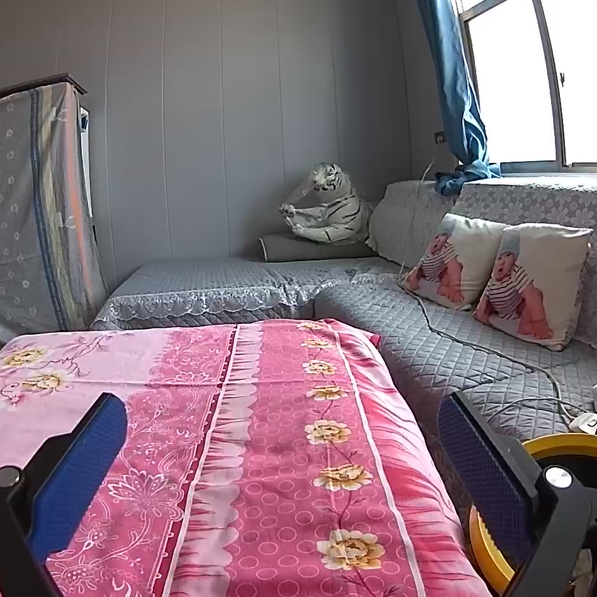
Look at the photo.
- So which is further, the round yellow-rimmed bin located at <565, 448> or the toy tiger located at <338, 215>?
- the toy tiger
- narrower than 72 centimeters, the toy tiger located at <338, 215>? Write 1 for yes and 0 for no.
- 1
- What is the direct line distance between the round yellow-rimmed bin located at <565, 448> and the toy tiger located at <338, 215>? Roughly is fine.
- 216 centimeters
